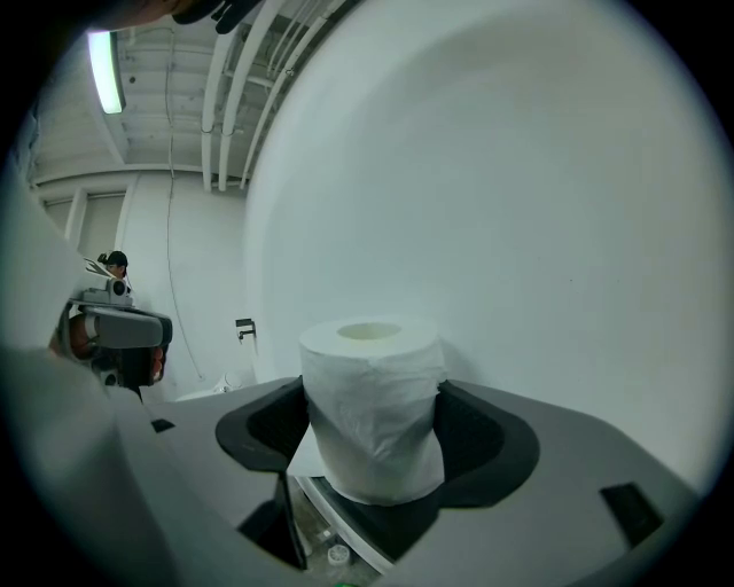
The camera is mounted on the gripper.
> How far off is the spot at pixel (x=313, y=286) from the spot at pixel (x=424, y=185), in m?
0.227 m
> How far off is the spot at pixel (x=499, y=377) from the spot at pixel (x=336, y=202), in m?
0.269 m
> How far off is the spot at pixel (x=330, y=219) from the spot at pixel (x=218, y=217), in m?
2.405 m
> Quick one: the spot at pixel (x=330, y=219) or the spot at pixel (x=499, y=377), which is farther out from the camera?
the spot at pixel (x=330, y=219)
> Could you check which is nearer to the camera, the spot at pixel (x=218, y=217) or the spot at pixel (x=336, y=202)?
the spot at pixel (x=336, y=202)
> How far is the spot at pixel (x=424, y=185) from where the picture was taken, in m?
0.130 m
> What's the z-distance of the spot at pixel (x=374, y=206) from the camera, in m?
0.176 m
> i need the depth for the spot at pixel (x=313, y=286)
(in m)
0.288 m
